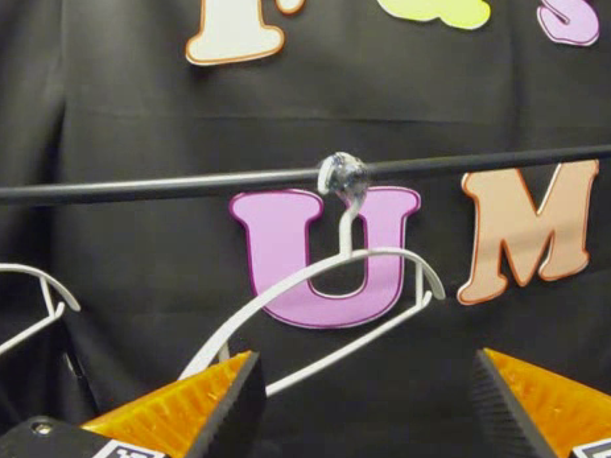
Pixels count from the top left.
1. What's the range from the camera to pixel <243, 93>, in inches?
24.8
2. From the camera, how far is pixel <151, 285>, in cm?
65.9
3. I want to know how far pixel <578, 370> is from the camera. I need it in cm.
76.7
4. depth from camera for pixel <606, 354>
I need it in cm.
76.9
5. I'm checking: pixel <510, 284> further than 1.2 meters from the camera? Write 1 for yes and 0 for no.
0
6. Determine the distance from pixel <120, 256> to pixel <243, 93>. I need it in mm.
359
